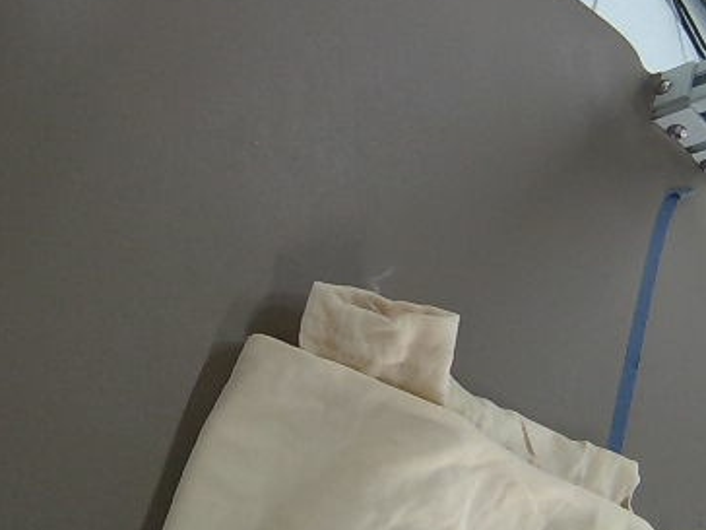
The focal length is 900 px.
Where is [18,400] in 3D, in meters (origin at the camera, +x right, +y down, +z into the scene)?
(-0.100, 0.041, 0.266)

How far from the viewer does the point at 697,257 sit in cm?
50.9

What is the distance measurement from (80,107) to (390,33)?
0.153m

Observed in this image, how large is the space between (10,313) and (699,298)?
14.67 inches

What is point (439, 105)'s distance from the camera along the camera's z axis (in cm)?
40.5

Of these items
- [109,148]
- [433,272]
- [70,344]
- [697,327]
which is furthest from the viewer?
[697,327]

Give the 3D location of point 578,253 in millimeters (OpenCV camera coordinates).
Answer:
(110, -6, 445)

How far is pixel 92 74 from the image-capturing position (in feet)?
0.989

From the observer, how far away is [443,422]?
32.5 centimetres

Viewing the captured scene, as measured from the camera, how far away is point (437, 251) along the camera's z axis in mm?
387

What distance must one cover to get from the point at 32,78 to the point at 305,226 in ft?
0.374

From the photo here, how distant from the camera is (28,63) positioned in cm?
28.8

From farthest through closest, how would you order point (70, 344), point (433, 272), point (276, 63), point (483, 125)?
point (483, 125) > point (433, 272) > point (276, 63) > point (70, 344)

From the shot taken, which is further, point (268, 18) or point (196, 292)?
point (268, 18)

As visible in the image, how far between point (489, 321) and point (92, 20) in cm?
20.7

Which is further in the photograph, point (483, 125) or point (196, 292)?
point (483, 125)

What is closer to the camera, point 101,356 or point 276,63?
point 101,356

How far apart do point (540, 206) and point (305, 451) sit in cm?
18.2

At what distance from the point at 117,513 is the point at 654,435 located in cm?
28.3

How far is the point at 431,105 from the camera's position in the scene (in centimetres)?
40.1

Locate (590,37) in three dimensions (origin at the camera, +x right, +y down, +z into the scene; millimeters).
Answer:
(126, -121, 485)

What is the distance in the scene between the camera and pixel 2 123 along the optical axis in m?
0.279

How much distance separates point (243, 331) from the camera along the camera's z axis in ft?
1.055
